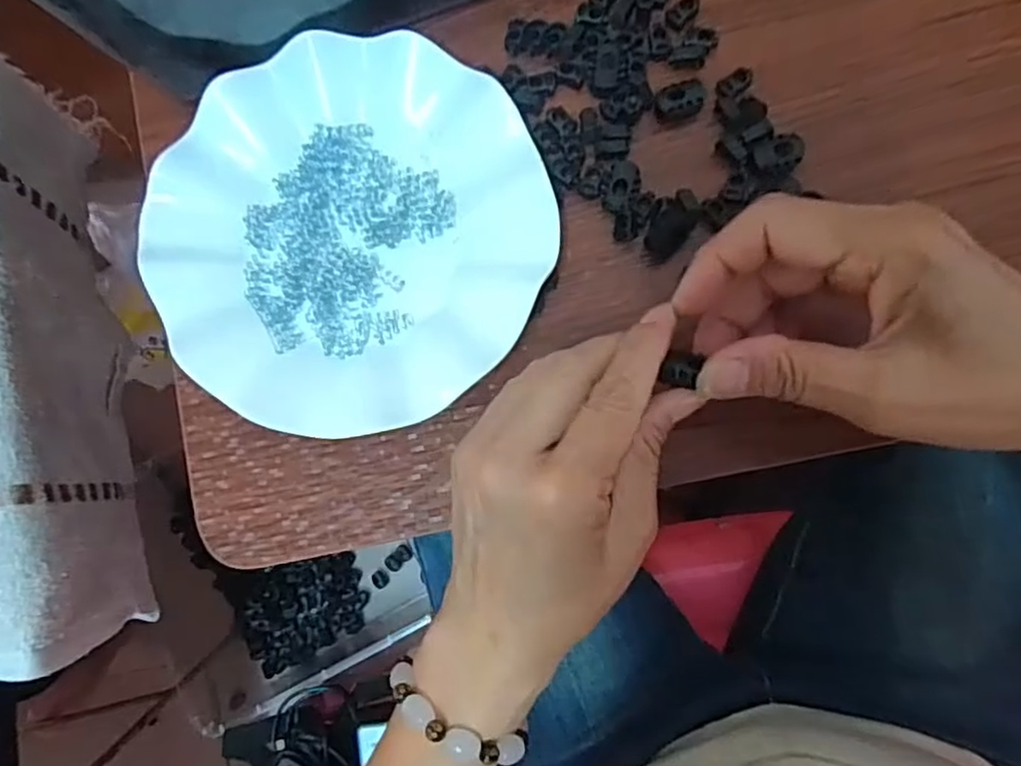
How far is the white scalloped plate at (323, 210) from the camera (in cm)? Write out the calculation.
Opposite edges: (137, 233), (559, 233)
Physical size ≈ 19.8 cm
Size in the image = 559 - 137 = 422 px
Focal length ≈ 670 px
Depth = focal length * physical size / size in the image = 670 * 19.8 / 422 = 31.4 cm
